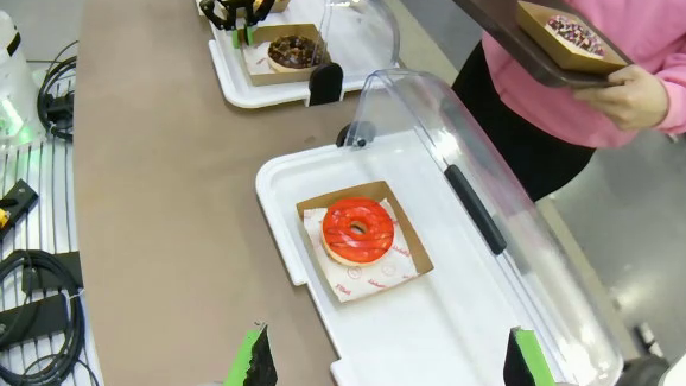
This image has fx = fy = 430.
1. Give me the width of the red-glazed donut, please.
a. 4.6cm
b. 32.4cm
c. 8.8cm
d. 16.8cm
c
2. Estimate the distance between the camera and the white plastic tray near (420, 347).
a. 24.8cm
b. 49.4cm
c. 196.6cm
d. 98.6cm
b
